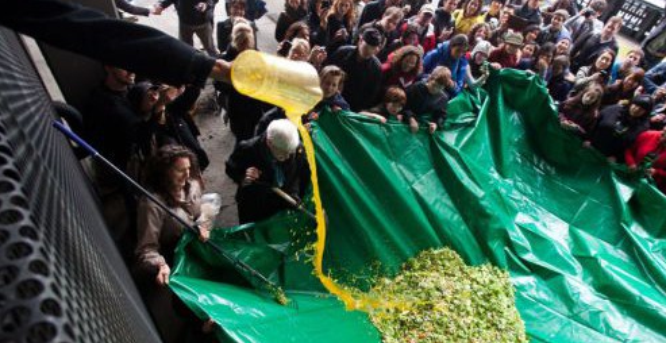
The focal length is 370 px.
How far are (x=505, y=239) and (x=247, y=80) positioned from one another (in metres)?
2.65

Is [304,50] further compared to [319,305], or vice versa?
[304,50]

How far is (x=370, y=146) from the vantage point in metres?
2.99

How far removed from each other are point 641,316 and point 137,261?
344 cm

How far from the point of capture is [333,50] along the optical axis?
442 cm

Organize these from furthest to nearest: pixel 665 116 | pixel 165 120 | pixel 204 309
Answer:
pixel 665 116, pixel 165 120, pixel 204 309

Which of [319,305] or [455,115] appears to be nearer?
[319,305]

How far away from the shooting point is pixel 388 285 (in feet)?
9.02

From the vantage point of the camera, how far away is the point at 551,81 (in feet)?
15.5

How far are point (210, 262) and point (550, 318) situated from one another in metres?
2.48

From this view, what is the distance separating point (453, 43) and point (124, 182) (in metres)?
3.55

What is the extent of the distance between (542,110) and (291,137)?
301cm

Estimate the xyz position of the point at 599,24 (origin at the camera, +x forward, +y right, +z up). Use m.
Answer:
(6.49, 4.77, 2.62)

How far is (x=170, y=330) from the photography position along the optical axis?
259 centimetres

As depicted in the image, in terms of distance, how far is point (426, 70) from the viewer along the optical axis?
14.9 ft

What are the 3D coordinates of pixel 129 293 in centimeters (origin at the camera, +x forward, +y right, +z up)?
(118, -62, -38)

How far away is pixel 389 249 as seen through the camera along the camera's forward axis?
9.32 ft

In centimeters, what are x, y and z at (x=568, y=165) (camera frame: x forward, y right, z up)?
(385, 252, 7)

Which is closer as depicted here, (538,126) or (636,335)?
(636,335)

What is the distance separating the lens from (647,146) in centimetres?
360

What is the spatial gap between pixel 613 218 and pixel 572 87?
2.07m

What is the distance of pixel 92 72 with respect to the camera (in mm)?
2713

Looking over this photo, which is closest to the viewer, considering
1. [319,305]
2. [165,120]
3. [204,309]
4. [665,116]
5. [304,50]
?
[204,309]
